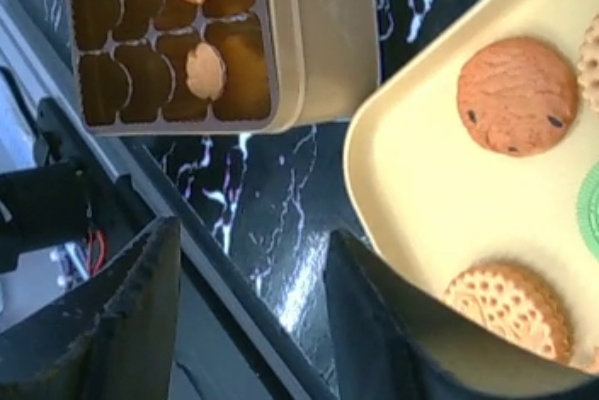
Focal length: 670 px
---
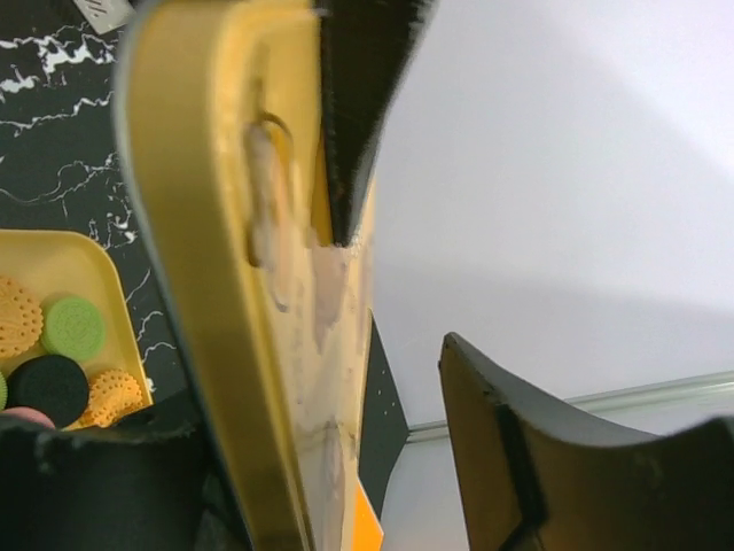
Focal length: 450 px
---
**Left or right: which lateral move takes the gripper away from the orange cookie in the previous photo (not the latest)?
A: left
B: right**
A

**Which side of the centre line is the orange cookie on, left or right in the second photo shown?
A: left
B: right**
A

